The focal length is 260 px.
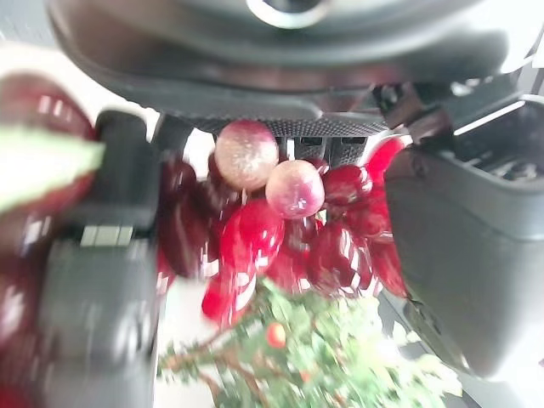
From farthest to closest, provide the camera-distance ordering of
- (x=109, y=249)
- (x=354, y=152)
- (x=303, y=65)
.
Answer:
1. (x=354, y=152)
2. (x=109, y=249)
3. (x=303, y=65)

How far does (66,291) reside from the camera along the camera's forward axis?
0.06m

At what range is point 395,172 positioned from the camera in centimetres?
7.1

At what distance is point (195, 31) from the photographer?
43 mm

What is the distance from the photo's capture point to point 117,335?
6.4cm

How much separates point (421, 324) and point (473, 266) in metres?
0.04

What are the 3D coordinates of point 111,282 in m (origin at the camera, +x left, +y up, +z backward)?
(0.044, -0.018, -0.065)

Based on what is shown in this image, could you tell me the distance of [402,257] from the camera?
0.08 m

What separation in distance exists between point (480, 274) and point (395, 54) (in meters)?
0.05

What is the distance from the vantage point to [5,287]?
0.202ft

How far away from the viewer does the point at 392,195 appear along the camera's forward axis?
0.07 meters

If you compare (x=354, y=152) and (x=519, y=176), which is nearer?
(x=519, y=176)

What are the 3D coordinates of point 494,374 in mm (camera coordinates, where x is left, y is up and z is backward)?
(-59, -45, -72)

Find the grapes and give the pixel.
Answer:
(255,237)

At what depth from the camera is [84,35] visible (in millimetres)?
44

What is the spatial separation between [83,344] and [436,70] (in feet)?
0.32

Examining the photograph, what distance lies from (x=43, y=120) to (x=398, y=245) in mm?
107
